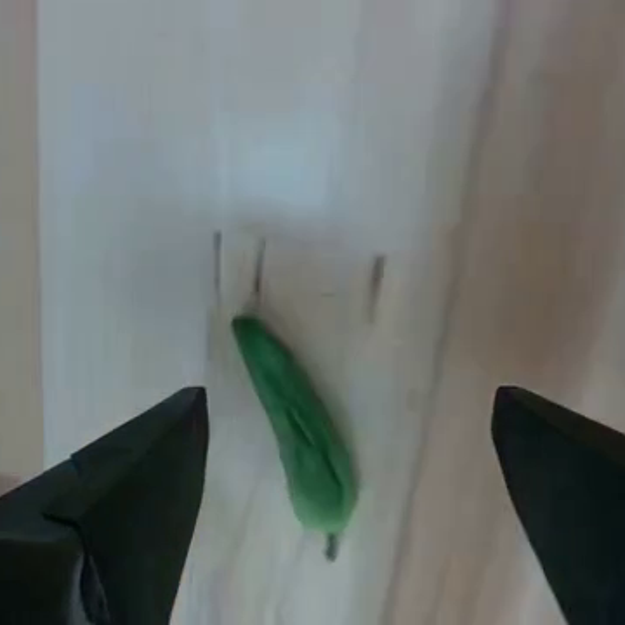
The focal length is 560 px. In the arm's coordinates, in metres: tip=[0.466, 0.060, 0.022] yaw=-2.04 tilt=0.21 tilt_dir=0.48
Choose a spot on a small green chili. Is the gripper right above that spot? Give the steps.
Small green chili: pixel (297, 426)
Spot straight below the gripper: (359, 378)
Gap right in the image ≈ -0.015 m
Gap up in the image ≈ -0.011 m
Image right, in the arm's axes = (cos(yaw), sin(yaw)) = (cos(-2.04), sin(-2.04)) = (-0.452, -0.892)
Image up, in the arm's axes = (-sin(yaw), cos(yaw)) = (0.892, -0.452)
Move = gap right × image right + gap up × image up = -0.015 × (-0.452, -0.892) + (-0.011) × (0.892, -0.452) = (-0.003, 0.018) m
Target = tip + move = (0.466, 0.060) + (-0.003, 0.018) = (0.463, 0.078) m
Length of the move = √((-0.003)² + 0.018²) = 0.018 m
Lined up (within 0.02 m)? 0.018 < 0.02, so yes
